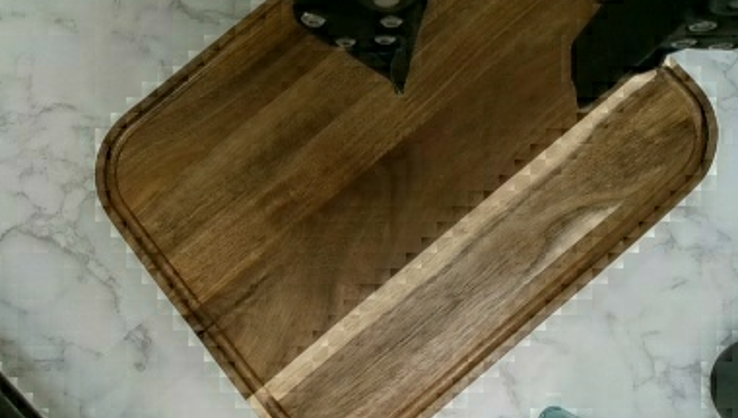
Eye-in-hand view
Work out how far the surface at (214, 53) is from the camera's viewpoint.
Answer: 45.9 cm.
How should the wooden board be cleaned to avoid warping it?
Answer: Hand wash and dry promptly
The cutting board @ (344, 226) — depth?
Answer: 43.5 cm.
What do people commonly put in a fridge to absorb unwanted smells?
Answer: Baking soda
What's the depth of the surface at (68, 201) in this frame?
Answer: 45.6 cm.
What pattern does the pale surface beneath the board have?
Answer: It has grey, marble-like veins on a whitish background.
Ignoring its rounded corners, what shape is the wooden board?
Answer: Rectangle
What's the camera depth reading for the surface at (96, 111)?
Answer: 46.0 cm.
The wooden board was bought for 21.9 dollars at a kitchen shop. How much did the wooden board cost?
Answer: 21.9 dollars
